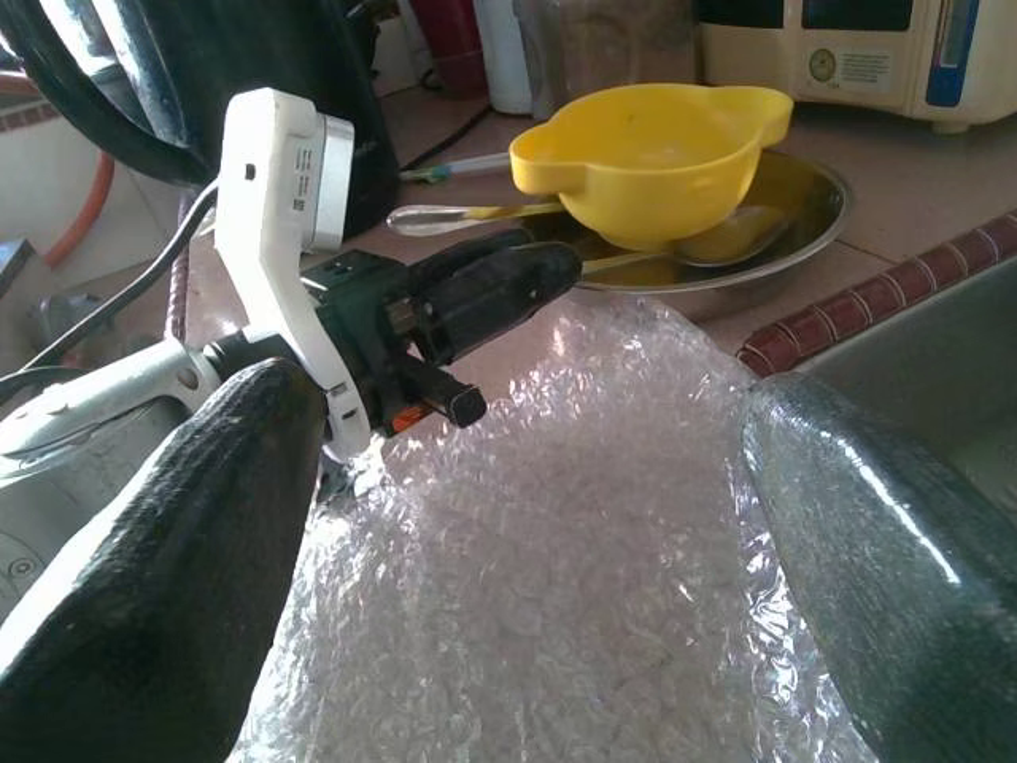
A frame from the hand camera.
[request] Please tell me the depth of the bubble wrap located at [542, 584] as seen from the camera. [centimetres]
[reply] 16.8
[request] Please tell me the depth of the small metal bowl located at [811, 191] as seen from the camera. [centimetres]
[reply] 30.7
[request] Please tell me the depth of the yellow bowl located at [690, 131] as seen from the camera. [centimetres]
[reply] 32.7
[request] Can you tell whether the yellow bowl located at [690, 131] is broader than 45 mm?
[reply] Yes.
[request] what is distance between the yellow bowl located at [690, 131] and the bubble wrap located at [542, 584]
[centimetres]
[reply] 25.5
